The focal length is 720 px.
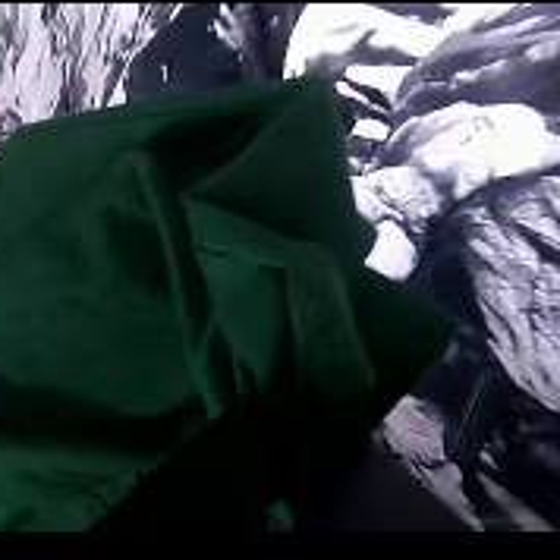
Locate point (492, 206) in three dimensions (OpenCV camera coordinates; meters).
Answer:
(0.064, -0.022, 0.221)

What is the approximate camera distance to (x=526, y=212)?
0.22 metres

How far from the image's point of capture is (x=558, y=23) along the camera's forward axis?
0.648 ft

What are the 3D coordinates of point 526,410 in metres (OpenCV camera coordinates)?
(0.082, 0.043, 0.241)

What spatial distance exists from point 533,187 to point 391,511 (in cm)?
13.9

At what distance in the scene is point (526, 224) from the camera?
0.719ft

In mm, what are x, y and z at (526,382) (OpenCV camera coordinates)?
(81, 33, 237)

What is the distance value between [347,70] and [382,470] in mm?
144

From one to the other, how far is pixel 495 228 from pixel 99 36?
15.4 cm

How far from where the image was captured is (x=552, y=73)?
0.20 metres

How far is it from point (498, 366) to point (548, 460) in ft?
0.12

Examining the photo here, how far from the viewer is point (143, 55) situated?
256 millimetres

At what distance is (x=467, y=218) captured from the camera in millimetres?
226

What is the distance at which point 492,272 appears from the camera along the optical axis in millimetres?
229

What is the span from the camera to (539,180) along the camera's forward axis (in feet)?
0.70

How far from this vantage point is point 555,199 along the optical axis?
0.21 metres

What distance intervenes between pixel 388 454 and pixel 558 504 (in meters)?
0.06
